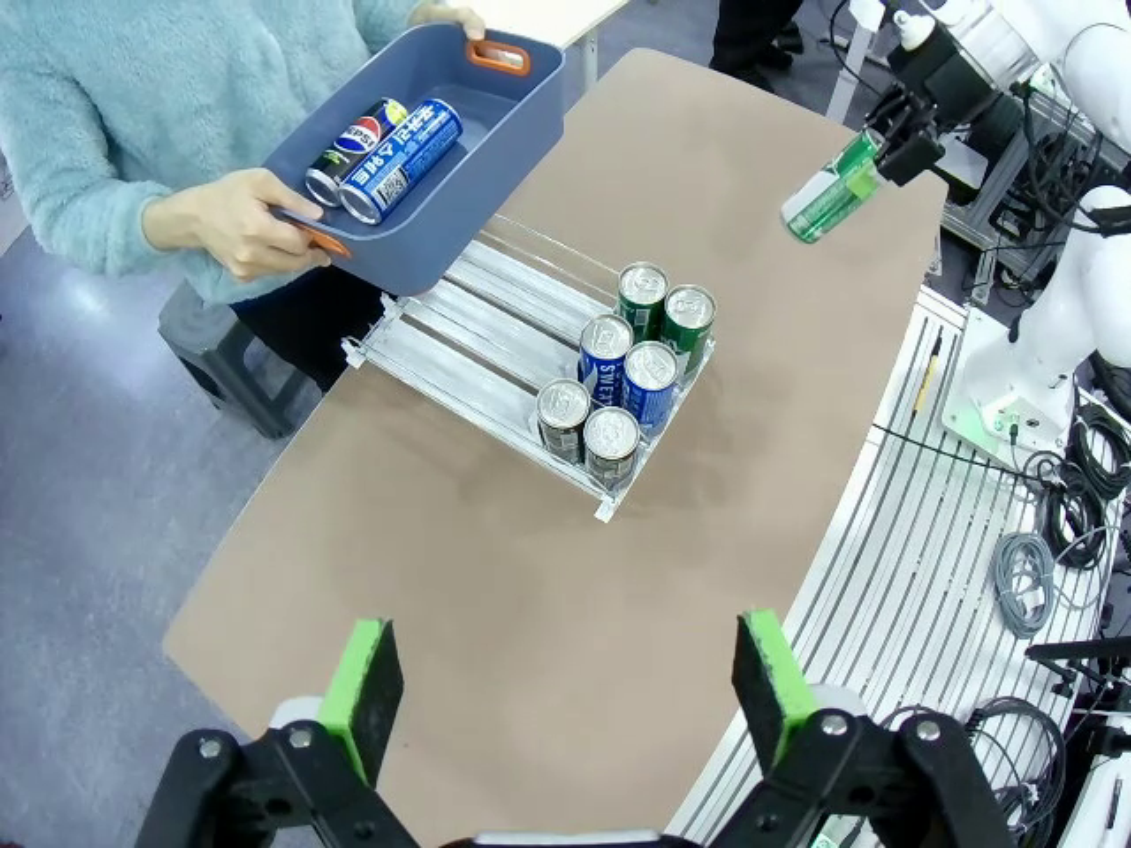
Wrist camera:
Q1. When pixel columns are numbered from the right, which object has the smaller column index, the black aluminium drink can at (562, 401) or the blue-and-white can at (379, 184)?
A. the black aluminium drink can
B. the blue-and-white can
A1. A.

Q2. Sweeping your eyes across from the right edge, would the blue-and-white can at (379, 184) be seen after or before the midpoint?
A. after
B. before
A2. A.

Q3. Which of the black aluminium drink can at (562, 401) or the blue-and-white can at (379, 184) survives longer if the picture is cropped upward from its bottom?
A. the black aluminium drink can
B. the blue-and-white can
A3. B.

